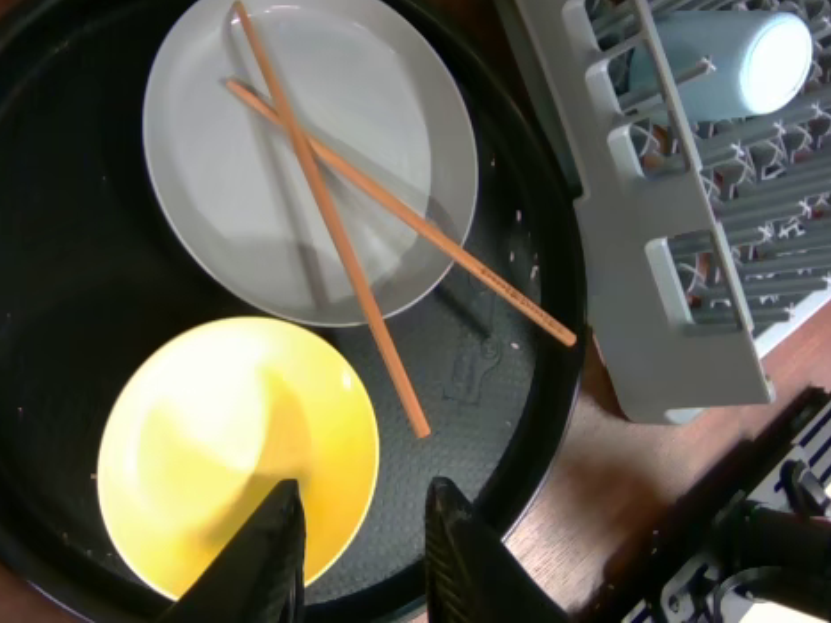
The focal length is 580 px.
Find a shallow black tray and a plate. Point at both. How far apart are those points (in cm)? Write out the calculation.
Shallow black tray: at (45, 282), depth ≈ 25.6 cm
Plate: at (244, 415), depth ≈ 28.7 cm
Gap in the image plane ≈ 10.5 cm
Depth gap = 28.7 − 25.6 = 3.1 cm
Distance = √(gap in the image plane² + depth gap²) = √(10.5² + 3.1²) = 10.9 cm
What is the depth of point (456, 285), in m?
0.35
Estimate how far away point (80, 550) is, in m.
0.25
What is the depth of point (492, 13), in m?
0.39
